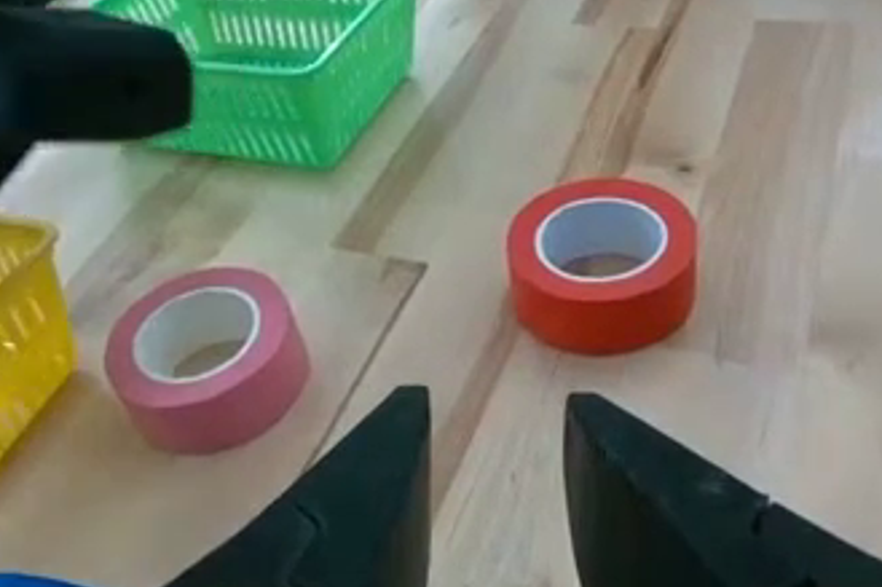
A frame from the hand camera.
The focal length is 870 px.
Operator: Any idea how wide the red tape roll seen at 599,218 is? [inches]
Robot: I'd put it at 2.2in.
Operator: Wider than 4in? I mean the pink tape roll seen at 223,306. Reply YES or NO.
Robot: NO
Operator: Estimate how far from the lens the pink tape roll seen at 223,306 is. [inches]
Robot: Depth: 11.7in.
